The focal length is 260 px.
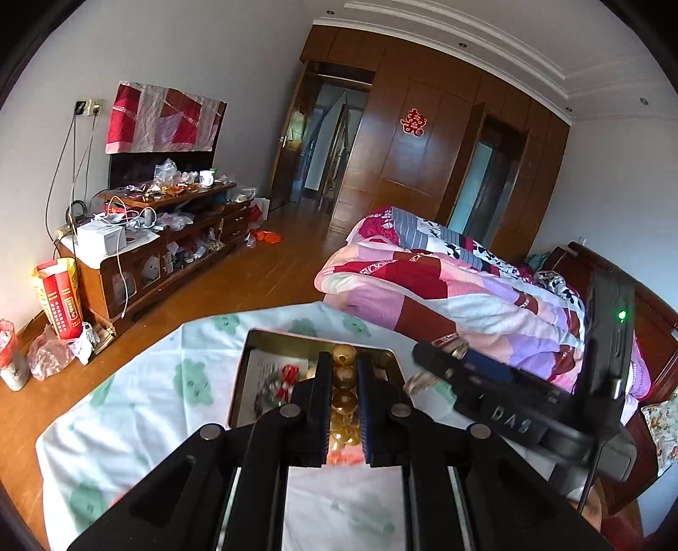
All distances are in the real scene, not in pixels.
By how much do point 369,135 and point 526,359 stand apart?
2.824 m

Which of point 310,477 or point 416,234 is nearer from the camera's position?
point 310,477

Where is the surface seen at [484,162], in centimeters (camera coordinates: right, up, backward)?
(207.7, 189.1, -305.9)

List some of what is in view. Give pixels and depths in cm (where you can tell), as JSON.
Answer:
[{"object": "amber bead bracelet", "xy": [344, 396]}, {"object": "cluttered wooden TV cabinet", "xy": [161, 237], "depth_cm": 100.4}, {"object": "pink tin box", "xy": [239, 381], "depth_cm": 25.3}, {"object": "patchwork quilt", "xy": [445, 288], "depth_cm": 81.4}]

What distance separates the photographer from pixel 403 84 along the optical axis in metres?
2.215

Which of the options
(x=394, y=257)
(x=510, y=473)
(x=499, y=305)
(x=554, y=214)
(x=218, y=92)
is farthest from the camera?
(x=554, y=214)

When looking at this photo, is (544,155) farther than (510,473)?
Yes

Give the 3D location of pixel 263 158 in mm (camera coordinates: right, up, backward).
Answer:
(-862, 1479, -2517)

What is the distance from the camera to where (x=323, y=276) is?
0.948 m

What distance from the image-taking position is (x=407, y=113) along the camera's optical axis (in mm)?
2382

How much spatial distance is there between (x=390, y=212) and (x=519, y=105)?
2489 mm

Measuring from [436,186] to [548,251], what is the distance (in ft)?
5.322

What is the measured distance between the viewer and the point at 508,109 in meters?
2.053

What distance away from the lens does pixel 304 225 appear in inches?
119.50

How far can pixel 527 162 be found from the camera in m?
2.222

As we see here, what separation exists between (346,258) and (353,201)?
213.9 cm

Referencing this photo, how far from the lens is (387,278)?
87.6 centimetres

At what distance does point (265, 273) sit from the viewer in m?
1.765
